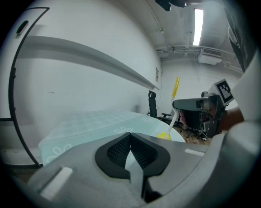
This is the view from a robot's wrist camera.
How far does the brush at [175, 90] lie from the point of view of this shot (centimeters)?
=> 16.8cm
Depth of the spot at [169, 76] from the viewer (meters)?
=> 2.582m
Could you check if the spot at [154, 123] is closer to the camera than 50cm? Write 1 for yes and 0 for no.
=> 0
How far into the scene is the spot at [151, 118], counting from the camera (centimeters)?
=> 76.7cm
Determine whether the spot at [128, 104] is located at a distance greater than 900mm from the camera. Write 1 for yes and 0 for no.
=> 1
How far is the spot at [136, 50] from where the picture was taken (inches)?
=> 41.0in
